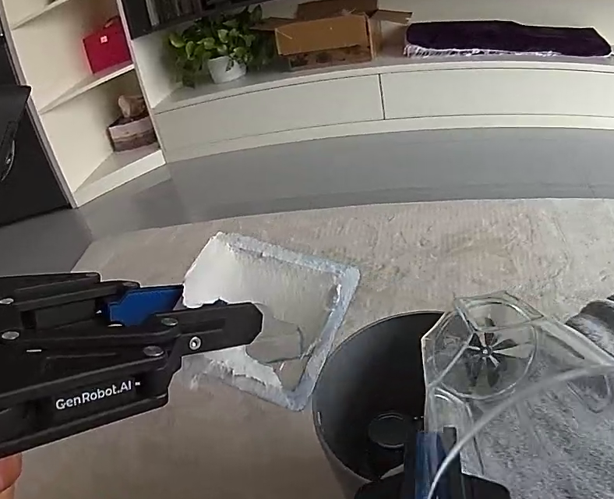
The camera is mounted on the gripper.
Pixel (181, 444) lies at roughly 0.80 m from the camera.
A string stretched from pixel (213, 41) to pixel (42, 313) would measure 1.64 m.
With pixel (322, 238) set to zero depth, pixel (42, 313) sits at -1.01 m.
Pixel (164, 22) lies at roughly 1.67 m from the camera.
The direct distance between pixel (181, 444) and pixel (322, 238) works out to 0.60 m.
